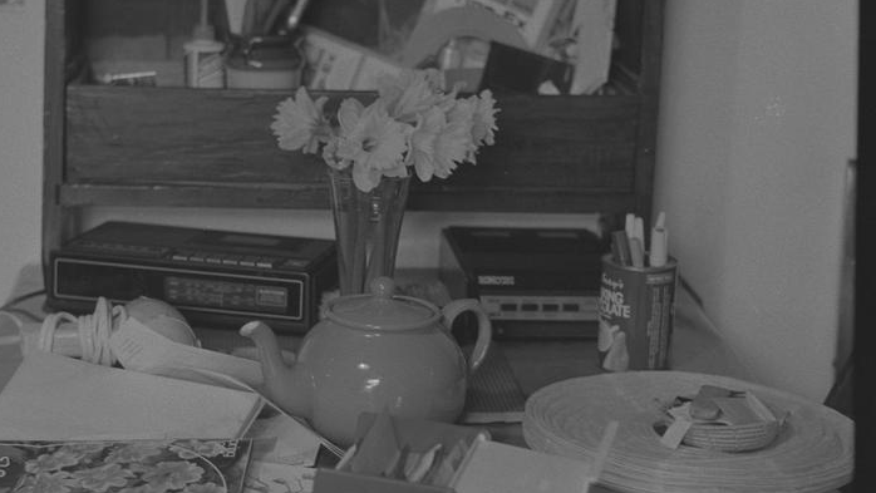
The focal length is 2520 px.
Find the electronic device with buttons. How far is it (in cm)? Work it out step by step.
Position in the image: (196, 271)
Edge pixels: (50, 262), (334, 281)
Size in pixels = √((334 − 50)² + (281 − 262)²) = 285 px
True size ≈ 26.3 cm
Depth = focal length × true size / size in pixels = 2520 × 26.3 / 285 = 232.5 cm
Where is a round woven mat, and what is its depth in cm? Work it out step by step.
Position in the image: (688, 466)
Edge pixels: (523, 415), (852, 463)
Size in pixels = √((852 − 523)² + (463 − 415)²) = 332 px
True size ≈ 25.7 cm
Depth = focal length × true size / size in pixels = 2520 × 25.7 / 332 = 195.1 cm
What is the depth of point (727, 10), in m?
2.60
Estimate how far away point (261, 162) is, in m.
2.43
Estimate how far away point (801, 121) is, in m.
2.67
